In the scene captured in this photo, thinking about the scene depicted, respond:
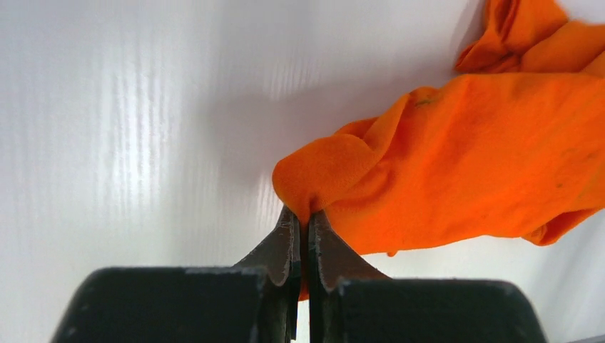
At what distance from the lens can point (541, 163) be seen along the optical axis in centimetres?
21.5

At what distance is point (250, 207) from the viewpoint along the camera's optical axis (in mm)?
216

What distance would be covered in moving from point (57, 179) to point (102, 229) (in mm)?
38

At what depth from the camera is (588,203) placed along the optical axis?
0.243 m

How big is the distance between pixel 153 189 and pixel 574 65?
297 mm

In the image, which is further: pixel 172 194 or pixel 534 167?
pixel 534 167

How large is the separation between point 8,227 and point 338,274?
202mm

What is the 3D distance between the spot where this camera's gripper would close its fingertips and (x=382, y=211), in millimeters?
68

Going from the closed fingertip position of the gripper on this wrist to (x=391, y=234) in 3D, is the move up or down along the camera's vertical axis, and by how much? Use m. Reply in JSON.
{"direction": "down", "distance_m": 0.023}

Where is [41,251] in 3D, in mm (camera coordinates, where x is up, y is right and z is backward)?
(-46, -158, -181)

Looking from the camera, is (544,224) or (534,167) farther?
(544,224)

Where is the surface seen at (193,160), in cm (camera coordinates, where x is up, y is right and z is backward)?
(0.9, -7.1, -19.2)

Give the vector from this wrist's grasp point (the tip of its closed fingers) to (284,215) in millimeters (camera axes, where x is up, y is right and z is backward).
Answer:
(1, -8, 23)

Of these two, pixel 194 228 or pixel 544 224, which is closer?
pixel 194 228

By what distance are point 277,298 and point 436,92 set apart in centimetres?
18.8

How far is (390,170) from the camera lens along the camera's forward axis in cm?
19.0

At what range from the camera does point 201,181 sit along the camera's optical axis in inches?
7.80

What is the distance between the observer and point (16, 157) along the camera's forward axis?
161mm

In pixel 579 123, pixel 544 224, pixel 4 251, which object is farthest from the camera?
pixel 544 224

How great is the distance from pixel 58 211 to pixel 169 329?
0.196 m

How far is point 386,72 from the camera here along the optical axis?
21.5cm

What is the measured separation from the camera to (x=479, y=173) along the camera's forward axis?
0.206 metres

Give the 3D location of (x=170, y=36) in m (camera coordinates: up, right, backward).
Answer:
(0.075, -0.075, -0.166)

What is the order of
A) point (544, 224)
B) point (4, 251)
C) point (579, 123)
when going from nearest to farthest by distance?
point (4, 251), point (579, 123), point (544, 224)

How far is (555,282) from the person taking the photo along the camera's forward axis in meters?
0.398

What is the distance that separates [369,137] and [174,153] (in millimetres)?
118

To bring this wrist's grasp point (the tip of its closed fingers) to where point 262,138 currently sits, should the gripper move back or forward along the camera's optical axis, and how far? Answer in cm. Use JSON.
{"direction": "forward", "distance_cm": 5.2}
